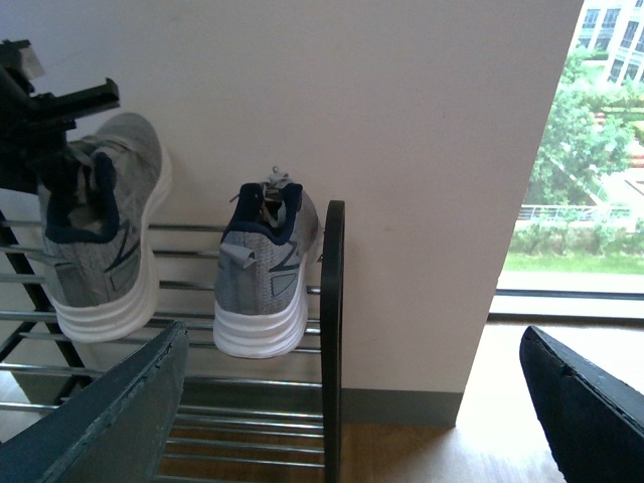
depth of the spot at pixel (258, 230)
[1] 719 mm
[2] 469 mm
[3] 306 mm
3
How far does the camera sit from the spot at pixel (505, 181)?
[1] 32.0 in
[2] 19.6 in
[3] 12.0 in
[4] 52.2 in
2
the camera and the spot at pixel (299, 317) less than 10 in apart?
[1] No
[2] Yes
1
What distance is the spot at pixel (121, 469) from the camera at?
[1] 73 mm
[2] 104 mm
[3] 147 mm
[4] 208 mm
1
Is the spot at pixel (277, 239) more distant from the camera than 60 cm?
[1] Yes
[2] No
2
